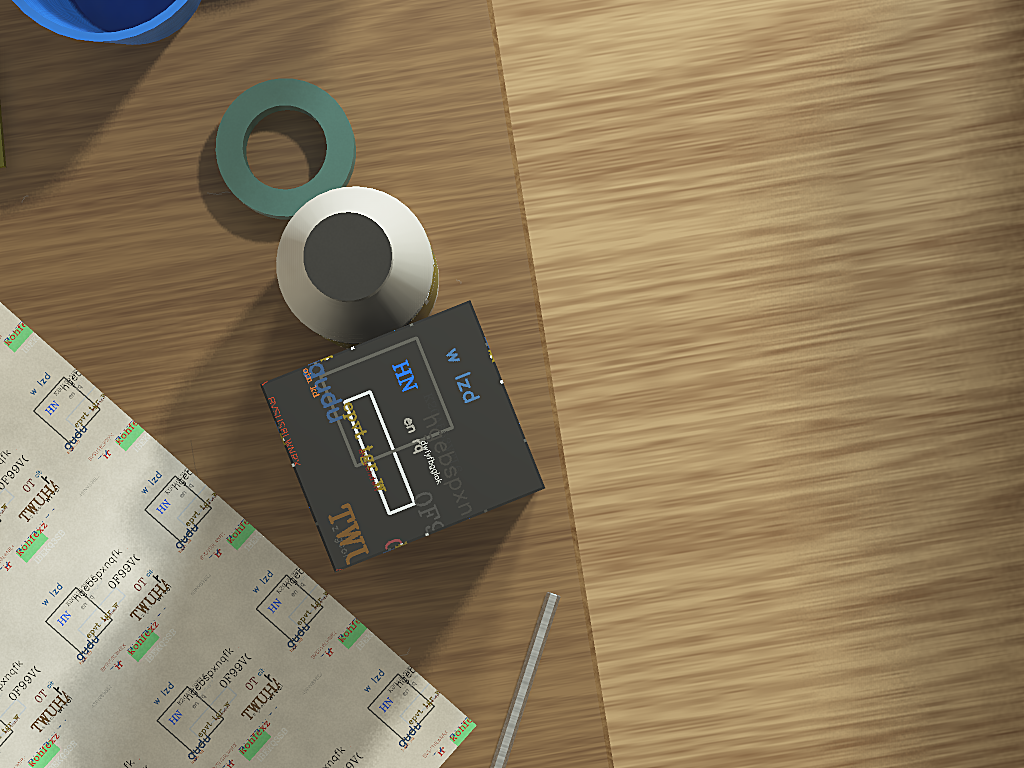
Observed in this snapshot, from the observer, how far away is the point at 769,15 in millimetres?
2161

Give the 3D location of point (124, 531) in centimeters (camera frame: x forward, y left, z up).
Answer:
(136.8, 14.9, -5.7)

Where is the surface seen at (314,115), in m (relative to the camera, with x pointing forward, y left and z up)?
(1.353, 0.075, 0.102)

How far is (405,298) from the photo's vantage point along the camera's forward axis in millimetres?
1242

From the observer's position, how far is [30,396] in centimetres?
136.9

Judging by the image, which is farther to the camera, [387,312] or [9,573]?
[9,573]

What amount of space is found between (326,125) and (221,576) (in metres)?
0.177

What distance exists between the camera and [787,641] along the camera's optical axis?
2.154 meters

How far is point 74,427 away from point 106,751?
125 millimetres

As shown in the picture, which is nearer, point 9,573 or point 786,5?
point 9,573

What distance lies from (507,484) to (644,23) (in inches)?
40.31

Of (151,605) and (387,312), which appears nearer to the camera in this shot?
(387,312)

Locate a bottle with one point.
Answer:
(356, 266)

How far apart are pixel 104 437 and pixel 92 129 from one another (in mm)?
119

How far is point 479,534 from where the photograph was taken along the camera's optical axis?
136.8 centimetres

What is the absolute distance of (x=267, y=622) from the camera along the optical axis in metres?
1.368

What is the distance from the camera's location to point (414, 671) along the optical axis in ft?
4.485

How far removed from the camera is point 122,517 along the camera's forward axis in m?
1.368
